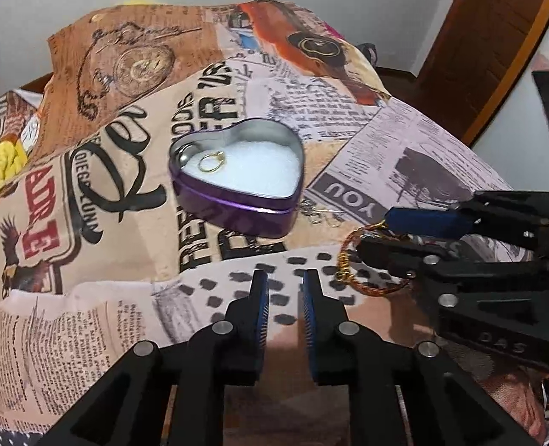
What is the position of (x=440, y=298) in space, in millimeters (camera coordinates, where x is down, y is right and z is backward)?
(30, 64, -84)

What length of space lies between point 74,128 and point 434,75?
2.254 metres

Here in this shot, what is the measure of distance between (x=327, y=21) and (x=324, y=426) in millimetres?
1785

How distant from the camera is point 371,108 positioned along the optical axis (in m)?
0.303

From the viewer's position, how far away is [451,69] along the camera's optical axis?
4.477 ft

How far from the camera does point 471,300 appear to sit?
75 mm

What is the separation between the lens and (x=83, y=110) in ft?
1.158

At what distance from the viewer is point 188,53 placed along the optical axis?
39.3cm

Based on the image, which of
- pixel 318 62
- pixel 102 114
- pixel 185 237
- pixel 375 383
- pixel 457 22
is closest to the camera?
pixel 375 383

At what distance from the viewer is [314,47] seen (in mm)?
543

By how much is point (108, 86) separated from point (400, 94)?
192.0cm

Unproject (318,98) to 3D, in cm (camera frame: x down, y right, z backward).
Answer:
(-15.1, 5.2, -28.7)

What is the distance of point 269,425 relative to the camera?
0.293 ft

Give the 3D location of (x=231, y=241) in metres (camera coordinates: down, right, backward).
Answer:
(0.012, -0.028, -0.166)

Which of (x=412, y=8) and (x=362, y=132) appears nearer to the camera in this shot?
(x=362, y=132)

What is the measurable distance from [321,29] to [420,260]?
0.719 meters

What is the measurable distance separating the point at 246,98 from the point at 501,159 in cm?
120.3

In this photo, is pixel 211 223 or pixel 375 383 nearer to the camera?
pixel 375 383

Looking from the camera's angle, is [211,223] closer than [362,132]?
Yes

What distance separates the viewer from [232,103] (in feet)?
0.848

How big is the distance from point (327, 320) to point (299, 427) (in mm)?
56

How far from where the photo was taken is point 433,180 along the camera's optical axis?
230 mm

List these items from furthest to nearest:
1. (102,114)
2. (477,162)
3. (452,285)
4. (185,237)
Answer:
1. (102,114)
2. (477,162)
3. (185,237)
4. (452,285)
